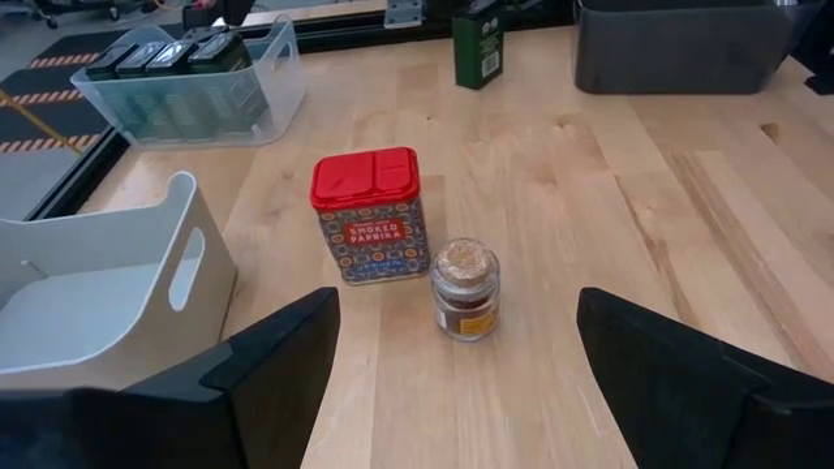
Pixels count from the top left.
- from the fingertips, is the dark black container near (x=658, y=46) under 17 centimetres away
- no
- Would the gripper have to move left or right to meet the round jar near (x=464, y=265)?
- right
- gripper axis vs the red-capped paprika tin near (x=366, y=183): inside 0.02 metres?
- no
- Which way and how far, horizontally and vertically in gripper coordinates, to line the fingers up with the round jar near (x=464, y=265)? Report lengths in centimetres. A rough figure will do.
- right: 1 centimetre; down: 4 centimetres
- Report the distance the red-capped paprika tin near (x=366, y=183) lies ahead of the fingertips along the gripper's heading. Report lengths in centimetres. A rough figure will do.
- 15 centimetres
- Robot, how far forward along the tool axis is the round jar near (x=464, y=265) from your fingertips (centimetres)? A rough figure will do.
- 11 centimetres
